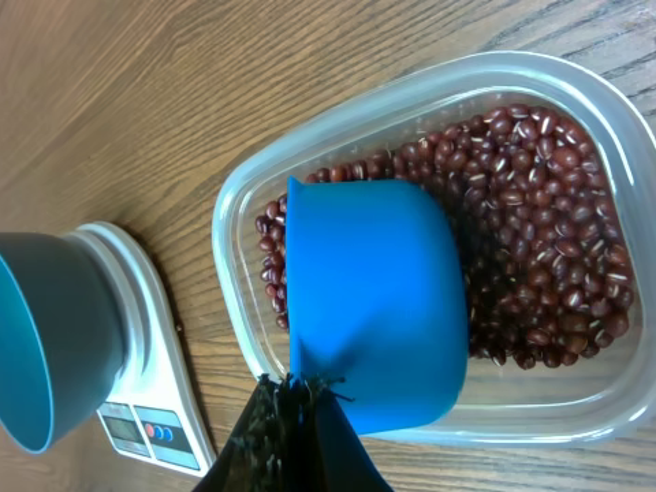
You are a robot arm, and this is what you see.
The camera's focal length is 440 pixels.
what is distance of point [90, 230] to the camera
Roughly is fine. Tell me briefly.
The camera is separated from point [90, 230] by 35 centimeters.

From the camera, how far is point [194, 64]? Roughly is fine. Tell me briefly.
The range from the camera to point [194, 64] is 28 centimeters.

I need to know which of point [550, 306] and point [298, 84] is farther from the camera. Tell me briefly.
Between point [550, 306] and point [298, 84], the object deeper in the scene is point [298, 84].

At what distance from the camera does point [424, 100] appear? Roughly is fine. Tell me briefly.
Along the camera's viewing axis, point [424, 100] is 13 centimeters out.

